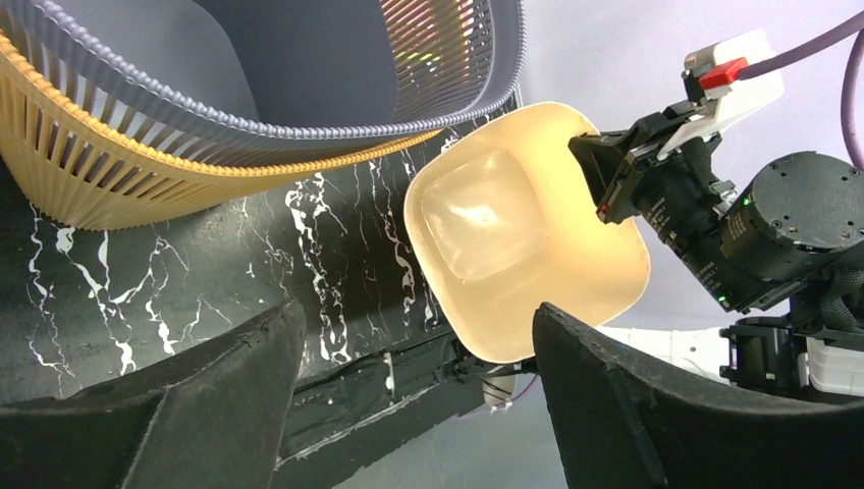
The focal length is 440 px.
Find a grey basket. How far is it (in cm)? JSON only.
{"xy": [355, 73], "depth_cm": 34.3}
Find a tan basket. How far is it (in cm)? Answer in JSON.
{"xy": [106, 183], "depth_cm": 21.3}
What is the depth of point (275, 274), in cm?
49.1
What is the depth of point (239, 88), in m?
0.446
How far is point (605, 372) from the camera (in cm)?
8.8
